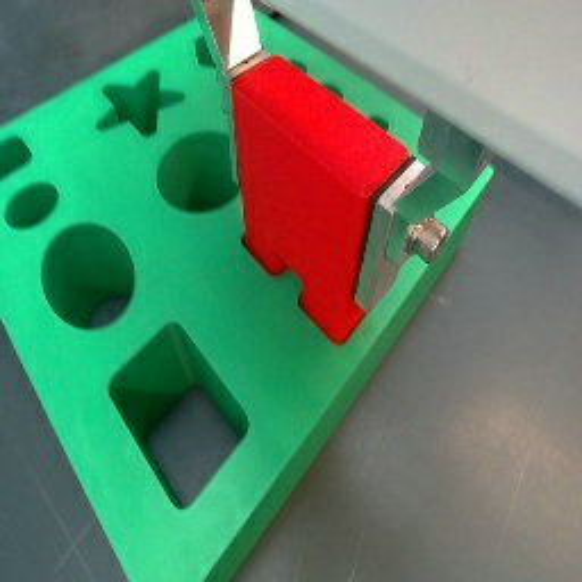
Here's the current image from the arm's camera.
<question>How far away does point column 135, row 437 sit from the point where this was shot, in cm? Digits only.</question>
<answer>14.6</answer>
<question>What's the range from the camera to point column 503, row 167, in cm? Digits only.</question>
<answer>27.9</answer>
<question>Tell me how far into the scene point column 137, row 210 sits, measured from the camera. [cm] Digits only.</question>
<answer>18.6</answer>
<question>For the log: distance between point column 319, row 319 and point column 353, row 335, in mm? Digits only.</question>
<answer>16</answer>
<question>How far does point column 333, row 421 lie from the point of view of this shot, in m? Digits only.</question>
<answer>0.167</answer>
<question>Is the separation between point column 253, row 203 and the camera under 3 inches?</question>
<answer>no</answer>
